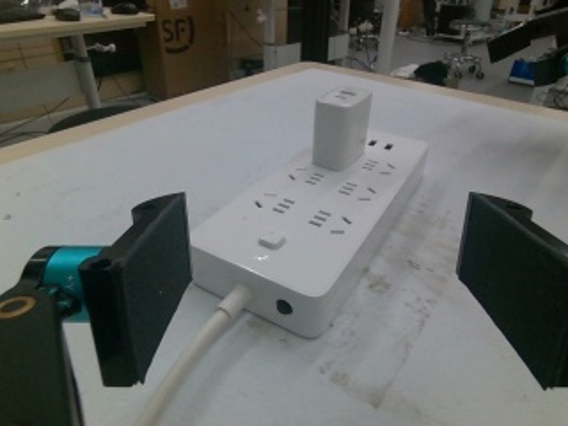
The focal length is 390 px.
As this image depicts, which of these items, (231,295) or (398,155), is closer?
(231,295)

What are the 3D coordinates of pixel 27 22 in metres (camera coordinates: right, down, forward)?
(-0.827, -0.616, 1.248)

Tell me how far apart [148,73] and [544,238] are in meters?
2.848

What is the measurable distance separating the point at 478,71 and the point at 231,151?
3.676m

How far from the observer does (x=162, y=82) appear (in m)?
2.531

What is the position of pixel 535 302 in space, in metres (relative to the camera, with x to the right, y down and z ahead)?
(0.051, 0.018, 0.077)

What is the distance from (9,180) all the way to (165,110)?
0.194 m

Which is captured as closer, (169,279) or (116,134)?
(169,279)

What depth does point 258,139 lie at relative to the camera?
1.321ft

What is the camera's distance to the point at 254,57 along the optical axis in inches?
121.02

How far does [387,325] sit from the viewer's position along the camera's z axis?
0.661ft

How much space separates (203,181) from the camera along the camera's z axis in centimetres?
32.5

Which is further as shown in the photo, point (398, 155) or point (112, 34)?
point (112, 34)

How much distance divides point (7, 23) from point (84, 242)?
4.459 ft

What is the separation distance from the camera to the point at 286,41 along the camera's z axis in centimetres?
242.5

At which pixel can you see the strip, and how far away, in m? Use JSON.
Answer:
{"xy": [315, 220], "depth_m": 0.229}

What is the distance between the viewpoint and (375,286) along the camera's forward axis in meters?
0.225

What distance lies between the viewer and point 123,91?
8.511ft
